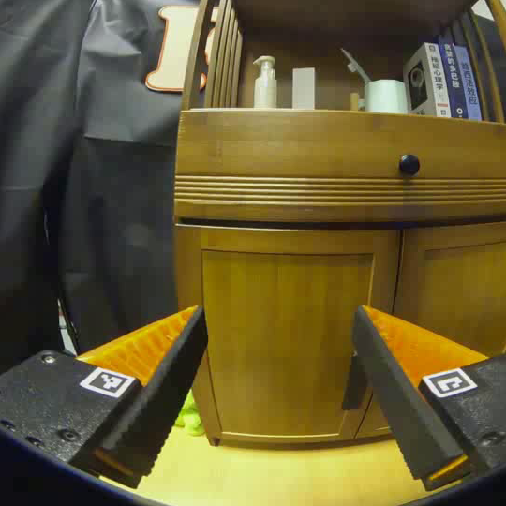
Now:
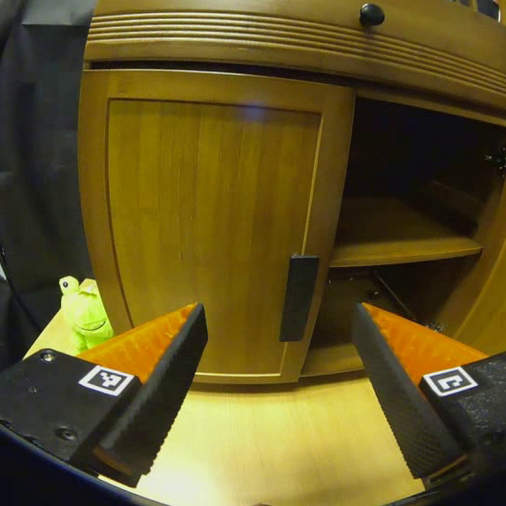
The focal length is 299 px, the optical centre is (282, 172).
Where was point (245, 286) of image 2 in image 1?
[315, 381]
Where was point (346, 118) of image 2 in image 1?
[393, 251]
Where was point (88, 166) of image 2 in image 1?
[185, 298]
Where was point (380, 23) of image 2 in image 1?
[417, 171]
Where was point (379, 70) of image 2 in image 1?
[418, 210]
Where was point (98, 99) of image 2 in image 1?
[192, 250]
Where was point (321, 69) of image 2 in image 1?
[371, 218]
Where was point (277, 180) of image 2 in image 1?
[341, 305]
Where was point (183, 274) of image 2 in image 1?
[264, 374]
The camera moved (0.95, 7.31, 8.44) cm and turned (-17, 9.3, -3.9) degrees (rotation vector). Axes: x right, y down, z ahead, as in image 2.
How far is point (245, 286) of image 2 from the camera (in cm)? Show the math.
Same point in image 1: (315, 381)
Lens distortion: too large to triangulate
Depth by eye ≈ 31.5 cm
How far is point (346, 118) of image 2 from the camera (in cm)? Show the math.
Same point in image 1: (393, 251)
Lens distortion: too large to triangulate
Depth by eye ≈ 28.2 cm
